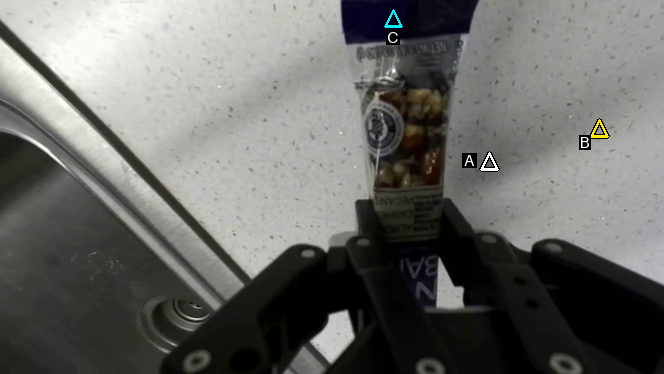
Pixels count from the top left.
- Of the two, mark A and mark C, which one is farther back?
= mark A
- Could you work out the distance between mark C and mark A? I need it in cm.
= 15.2
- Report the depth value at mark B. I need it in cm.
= 23.1
